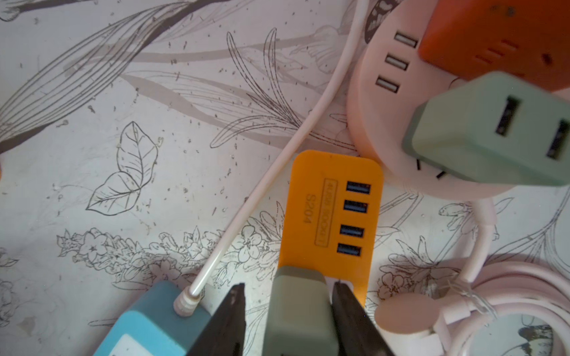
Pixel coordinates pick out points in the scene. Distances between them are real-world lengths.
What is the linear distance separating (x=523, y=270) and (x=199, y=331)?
0.672 ft

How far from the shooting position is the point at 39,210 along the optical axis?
6.38 inches

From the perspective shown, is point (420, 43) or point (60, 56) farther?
point (60, 56)

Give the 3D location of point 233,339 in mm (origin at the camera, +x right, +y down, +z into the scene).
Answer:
(-19, 55, 84)

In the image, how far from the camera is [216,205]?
155 mm

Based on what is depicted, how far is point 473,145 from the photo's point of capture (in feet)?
0.239

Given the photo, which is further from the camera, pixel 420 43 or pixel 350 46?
pixel 350 46

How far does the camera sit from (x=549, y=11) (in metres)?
0.068

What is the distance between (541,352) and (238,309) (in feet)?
0.668

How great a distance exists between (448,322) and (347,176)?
98 mm

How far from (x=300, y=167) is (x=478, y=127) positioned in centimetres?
7.4

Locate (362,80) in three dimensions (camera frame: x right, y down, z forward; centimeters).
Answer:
(4.2, -4.9, 11.8)

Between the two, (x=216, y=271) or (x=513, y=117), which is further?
(x=216, y=271)

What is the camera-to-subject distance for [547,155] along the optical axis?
0.071 metres

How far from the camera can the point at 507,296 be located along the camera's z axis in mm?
127

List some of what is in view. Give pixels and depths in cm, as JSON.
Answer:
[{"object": "green plug", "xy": [299, 320], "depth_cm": 7.8}]

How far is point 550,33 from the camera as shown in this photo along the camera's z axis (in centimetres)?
7.3

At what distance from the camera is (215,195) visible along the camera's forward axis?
154mm
